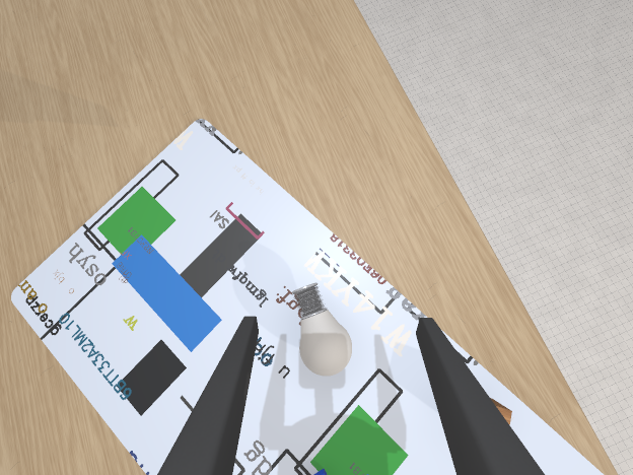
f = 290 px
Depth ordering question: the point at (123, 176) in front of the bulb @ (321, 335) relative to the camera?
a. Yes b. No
b
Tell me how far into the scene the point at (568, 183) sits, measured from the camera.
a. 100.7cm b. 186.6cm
a
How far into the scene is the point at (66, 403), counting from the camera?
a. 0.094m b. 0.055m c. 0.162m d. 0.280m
d
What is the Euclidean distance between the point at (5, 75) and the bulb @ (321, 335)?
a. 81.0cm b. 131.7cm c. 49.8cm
c
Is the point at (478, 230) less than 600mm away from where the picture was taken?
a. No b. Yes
b
